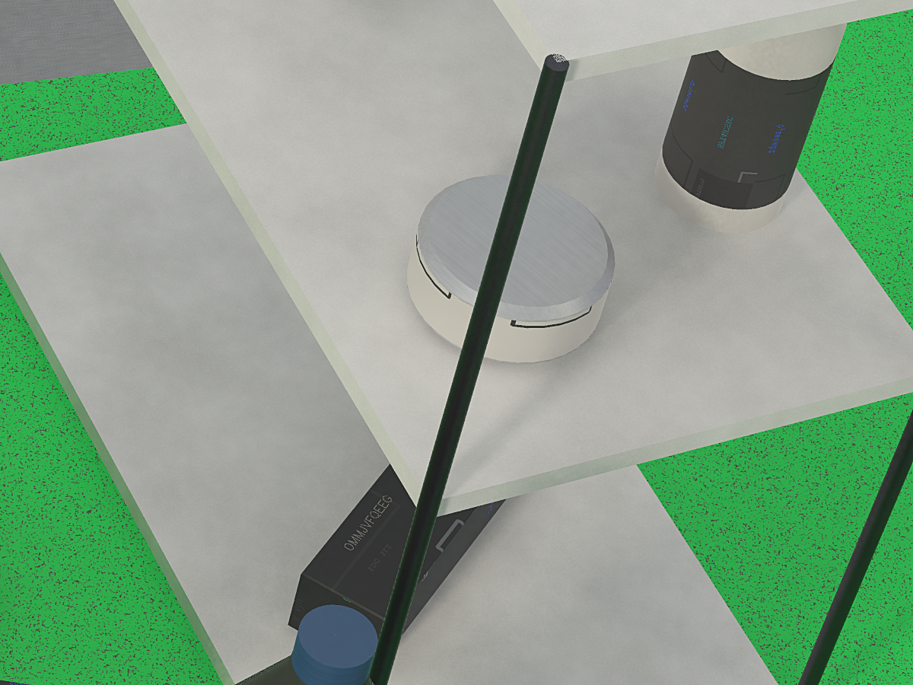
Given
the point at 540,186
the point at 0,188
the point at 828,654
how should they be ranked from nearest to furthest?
1. the point at 540,186
2. the point at 828,654
3. the point at 0,188

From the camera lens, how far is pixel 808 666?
183.0 cm

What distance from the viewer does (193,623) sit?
72.24 inches

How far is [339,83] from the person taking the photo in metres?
1.733

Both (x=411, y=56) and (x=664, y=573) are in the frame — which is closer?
(x=411, y=56)

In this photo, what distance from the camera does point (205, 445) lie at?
74.86 inches

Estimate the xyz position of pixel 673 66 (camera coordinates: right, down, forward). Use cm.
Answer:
(10.0, -12.7, 178.4)

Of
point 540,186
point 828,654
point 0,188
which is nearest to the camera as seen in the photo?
point 540,186

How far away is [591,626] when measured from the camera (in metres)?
1.871

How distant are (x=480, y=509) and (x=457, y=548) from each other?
2.2cm

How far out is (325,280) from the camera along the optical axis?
1.647 metres

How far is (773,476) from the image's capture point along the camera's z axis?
197.7 centimetres

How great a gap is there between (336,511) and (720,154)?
315 millimetres

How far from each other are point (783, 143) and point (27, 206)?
0.475m

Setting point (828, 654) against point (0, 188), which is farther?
point (0, 188)

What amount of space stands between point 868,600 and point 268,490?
30.5 centimetres

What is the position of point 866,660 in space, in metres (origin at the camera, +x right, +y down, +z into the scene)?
(0.202, 0.156, 1.905)

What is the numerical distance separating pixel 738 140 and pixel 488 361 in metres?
0.150

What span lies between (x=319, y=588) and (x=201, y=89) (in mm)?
250

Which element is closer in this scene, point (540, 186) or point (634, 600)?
point (540, 186)

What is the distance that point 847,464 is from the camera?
1.993 meters

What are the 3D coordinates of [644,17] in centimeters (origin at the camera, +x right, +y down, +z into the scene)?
(6.9, -11.9, 142.4)

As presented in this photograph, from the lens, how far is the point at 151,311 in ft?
6.416
